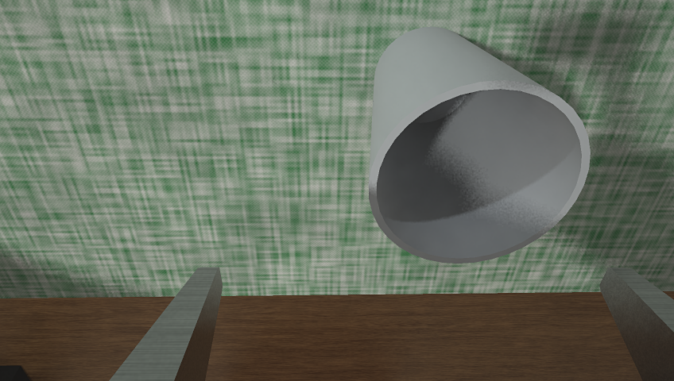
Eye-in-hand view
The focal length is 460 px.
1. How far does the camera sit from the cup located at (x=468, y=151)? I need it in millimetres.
238 mm
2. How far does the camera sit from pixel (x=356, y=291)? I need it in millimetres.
354 mm
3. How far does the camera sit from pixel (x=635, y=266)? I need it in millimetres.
347 mm
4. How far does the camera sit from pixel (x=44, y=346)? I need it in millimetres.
1337 mm
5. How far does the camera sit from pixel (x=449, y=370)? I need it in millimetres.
1465 mm
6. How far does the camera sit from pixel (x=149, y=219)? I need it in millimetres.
308 mm
